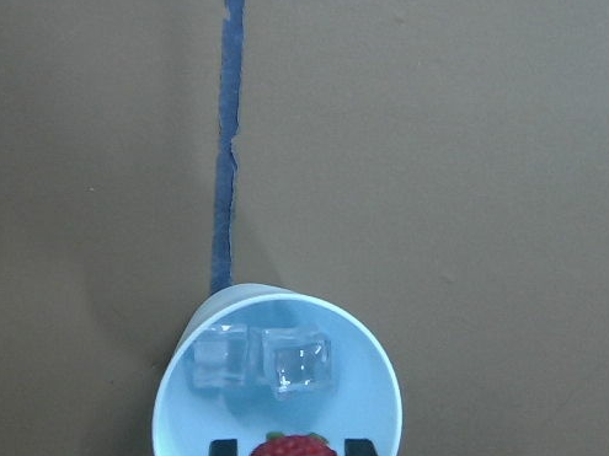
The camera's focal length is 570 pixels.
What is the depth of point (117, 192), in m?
0.253
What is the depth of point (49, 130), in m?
0.250
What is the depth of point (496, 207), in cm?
27.4
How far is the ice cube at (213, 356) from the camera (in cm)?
23.7
